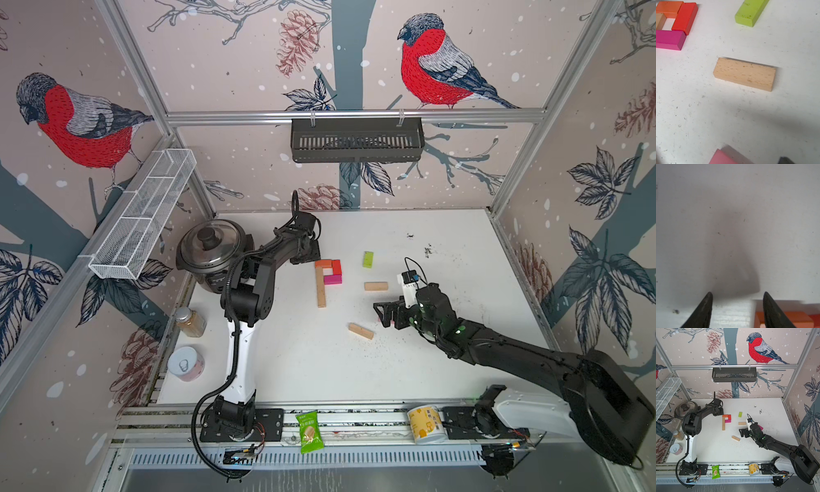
Q1. What's the distance from my viewpoint to the lime-green block @ column 753, row 6?
A1. 25.4 centimetres.

Q2. The orange block @ column 668, row 8: less than 50 centimetres from camera? True or false?
A2. True.

Q3. I need to know which is nearer the camera, the spot at column 694, row 61 or the spot at column 726, row 112.
A3. I'd say the spot at column 726, row 112.

Q4. Depth to the spot at column 670, row 57, please.
A4. It's roughly 25.5 centimetres from the lens.

Q5. For the spot at column 815, row 72 and the spot at column 722, row 43, which is farther from the camera?
A5. The spot at column 722, row 43 is farther.

